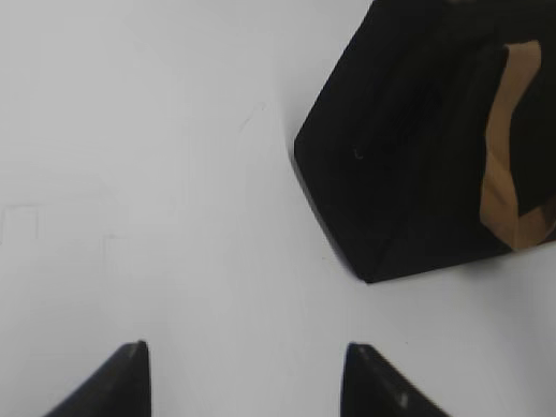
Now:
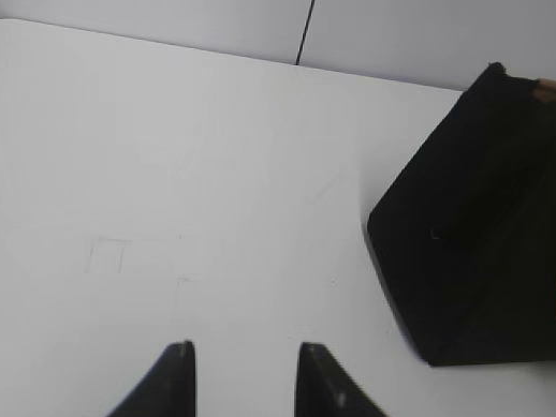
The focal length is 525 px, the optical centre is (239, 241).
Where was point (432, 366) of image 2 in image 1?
[368, 283]
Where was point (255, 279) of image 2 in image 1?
[186, 225]
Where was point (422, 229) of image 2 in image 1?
[345, 151]
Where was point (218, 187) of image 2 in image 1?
[133, 132]
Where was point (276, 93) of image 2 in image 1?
[182, 22]
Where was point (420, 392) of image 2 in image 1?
[360, 312]
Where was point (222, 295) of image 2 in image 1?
[154, 247]
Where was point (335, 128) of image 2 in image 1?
[249, 53]
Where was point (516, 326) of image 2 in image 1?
[444, 234]
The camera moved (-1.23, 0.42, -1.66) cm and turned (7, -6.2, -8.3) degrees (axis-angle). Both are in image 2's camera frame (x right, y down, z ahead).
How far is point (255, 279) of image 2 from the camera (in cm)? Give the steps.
In image 1: (186, 225)
Lens distortion: small
With the camera's turn undone = (186, 225) rotated by (-7, 6.2, 8.3) degrees = (241, 286)
Parallax in x = 241 - 255 = -14 px
Pixels from centre = 241 - 239 = 2 px
Depth = (focal length × move right - pixels from centre × move ahead) / parallax = (525 × (-1.23) - 2 × (-1.66)) / (-14) = (-645.75 - (-3.32)) / (-14) = -642.43 / (-14) = 45.9 cm
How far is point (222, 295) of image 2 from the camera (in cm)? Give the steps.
In image 1: (154, 247)
Lens distortion: small
With the camera's turn undone = (154, 247) rotated by (-7, 6.2, 8.3) degrees = (206, 303)
Parallax in x = 206 - 222 = -16 px
Pixels from centre = 206 - 239 = -33 px
Depth = (focal length × move right - pixels from centre × move ahead) / parallax = (525 × (-1.23) - (-33) × (-1.66)) / (-16) = (-645.75 - 54.78) / (-16) = -700.53 / (-16) = 43.8 cm
